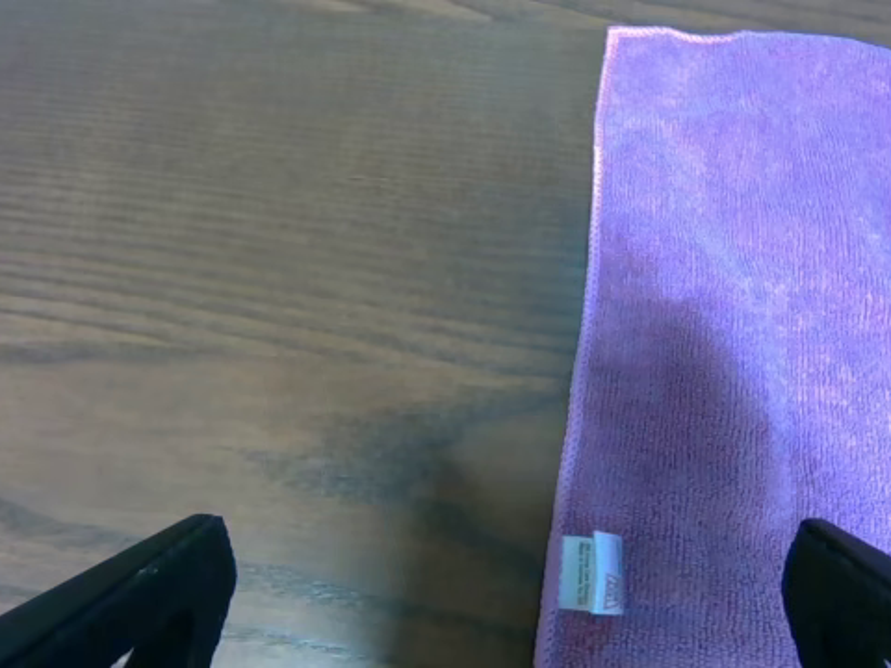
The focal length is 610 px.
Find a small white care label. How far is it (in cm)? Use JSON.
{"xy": [593, 553], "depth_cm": 18.6}
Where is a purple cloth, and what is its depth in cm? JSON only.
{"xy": [836, 370], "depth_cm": 21.4}
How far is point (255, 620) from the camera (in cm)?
17.7
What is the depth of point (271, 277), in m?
0.225
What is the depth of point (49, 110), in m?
0.258
